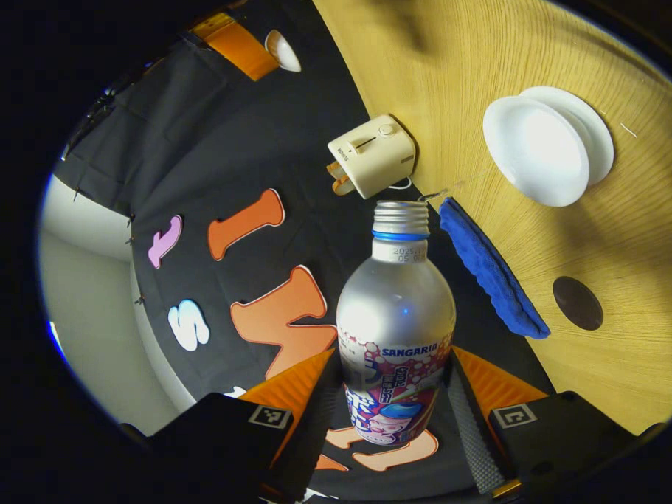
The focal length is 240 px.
<question>For this image, determine the depth of the point at (240,276). [cm] Leave out the unit.</question>
<answer>71.1</answer>
<question>Please tell me the depth of the point at (227,260) as seen from the camera. [cm] Leave out the unit.</question>
<answer>75.4</answer>
<question>What's the straight distance from the point at (467,363) over to the point at (280,153), in cm? Leave out the unit.</question>
<answer>67.7</answer>
<question>Tell me how far into the scene the point at (280,153) sits, measured from the camera. [cm] Leave out the unit.</question>
<answer>60.6</answer>
<question>Tell me the distance from the camera to the point at (296,391). [cm] Leave out the unit.</question>
<answer>9.3</answer>
